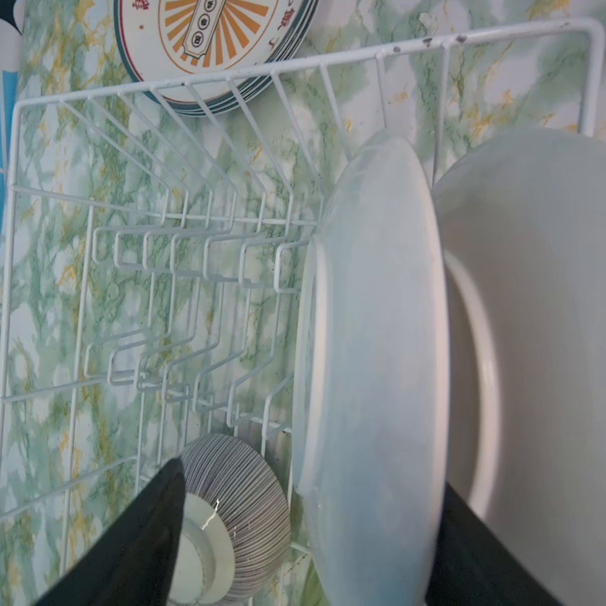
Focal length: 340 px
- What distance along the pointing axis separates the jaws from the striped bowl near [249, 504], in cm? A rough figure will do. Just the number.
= 8
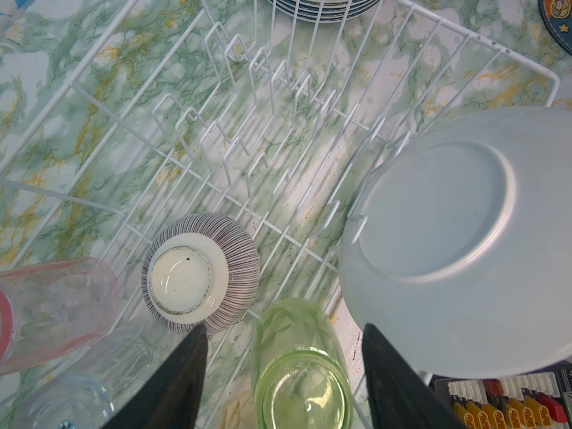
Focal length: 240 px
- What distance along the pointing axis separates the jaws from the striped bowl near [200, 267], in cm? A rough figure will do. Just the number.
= 9
